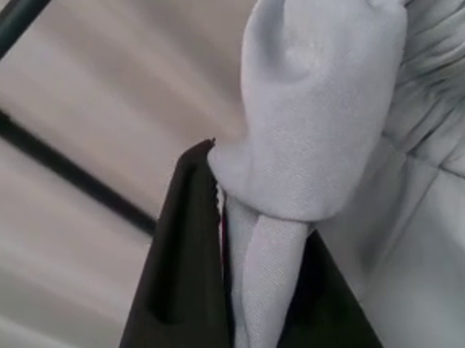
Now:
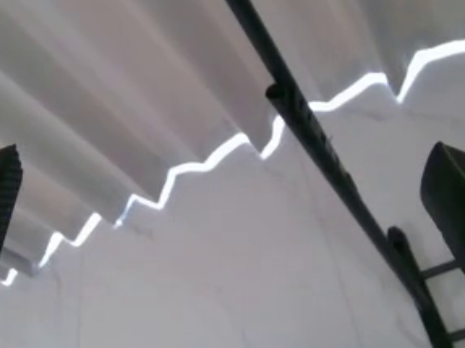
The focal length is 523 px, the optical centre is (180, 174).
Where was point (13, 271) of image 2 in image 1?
out of view
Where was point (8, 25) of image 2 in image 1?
out of view
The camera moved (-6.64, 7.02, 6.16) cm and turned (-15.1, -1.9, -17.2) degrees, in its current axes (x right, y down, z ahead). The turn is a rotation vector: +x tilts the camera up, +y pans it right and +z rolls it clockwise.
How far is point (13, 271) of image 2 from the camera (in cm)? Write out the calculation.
Match in image 1: out of view, so can't triangulate
Estimated depth ≈ 182.0 cm
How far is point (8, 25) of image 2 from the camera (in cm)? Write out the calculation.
Match in image 1: out of view, so can't triangulate
Estimated depth ≈ 119.0 cm
